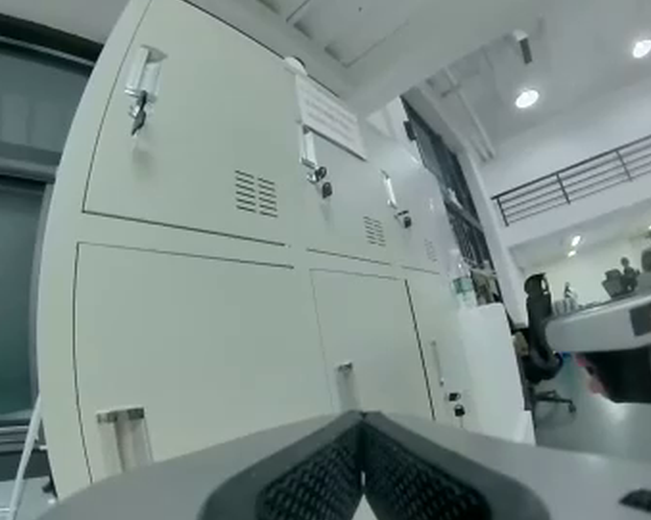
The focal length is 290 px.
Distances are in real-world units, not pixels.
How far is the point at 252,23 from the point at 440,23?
38.93 inches

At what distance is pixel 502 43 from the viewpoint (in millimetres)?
3457

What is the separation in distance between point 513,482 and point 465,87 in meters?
5.754

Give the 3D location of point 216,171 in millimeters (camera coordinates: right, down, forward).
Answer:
(-143, -115, 363)

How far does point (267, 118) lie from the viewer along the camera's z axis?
0.472 m

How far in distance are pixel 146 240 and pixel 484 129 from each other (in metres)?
6.695

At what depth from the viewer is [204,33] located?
0.417 m

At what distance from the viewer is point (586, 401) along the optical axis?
1.798 m

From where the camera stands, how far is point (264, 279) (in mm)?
367

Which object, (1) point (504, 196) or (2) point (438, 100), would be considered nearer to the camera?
(2) point (438, 100)

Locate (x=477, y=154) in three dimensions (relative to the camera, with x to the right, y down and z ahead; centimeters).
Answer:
(339.4, -244.2, 589.1)

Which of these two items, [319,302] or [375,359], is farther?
[375,359]

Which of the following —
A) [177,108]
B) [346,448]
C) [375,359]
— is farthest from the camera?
[375,359]

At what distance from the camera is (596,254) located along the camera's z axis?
14.935ft

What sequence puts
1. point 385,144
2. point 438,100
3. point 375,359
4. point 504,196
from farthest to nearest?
point 504,196
point 438,100
point 385,144
point 375,359

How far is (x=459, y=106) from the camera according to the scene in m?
4.695

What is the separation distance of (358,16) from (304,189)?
1.553 m

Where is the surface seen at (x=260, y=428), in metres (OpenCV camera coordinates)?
(-0.075, 0.186, 0.291)

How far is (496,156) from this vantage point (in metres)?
5.804

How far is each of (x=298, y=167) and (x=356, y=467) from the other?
46.8 centimetres

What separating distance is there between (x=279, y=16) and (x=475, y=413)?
78.08 inches

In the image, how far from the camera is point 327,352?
402 mm

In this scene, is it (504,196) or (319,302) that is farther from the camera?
(504,196)
